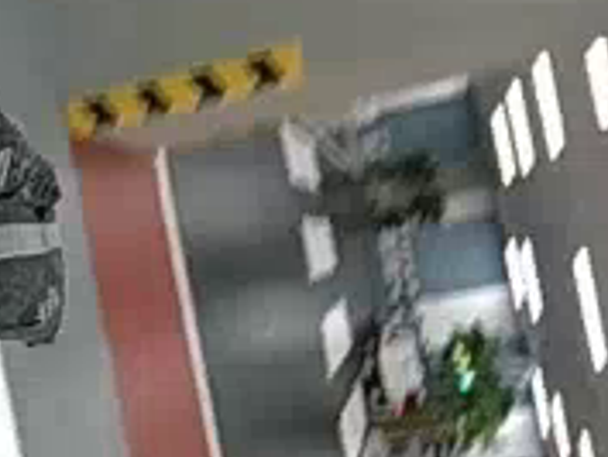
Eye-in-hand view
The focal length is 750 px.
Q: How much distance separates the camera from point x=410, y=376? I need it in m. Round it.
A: 9.20 m or so.
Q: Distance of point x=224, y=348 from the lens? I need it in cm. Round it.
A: Close to 382 cm.
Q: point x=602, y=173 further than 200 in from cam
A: yes
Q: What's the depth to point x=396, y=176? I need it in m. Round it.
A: Somewhere near 13.50 m.
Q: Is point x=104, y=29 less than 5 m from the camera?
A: yes
